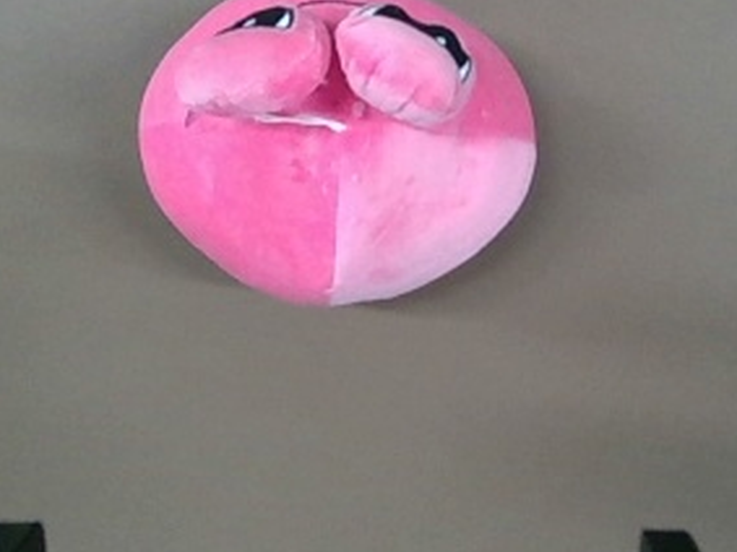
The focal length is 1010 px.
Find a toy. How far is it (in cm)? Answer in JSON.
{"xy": [337, 147], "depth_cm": 41.5}
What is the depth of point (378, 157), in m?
0.417
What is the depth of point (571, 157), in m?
0.556
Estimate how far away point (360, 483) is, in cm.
58.1
